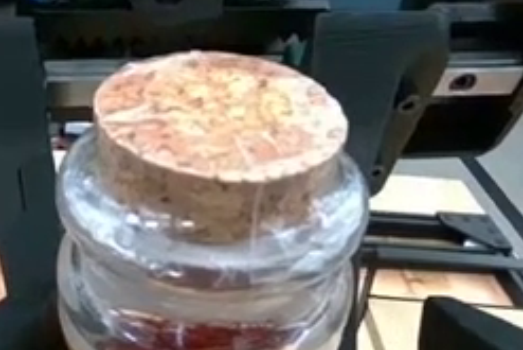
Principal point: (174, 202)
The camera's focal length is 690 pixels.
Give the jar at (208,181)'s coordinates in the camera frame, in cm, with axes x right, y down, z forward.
(0.3, -0.3, 7.3)

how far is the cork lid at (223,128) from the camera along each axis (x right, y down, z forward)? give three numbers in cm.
(0.6, -0.9, 8.1)

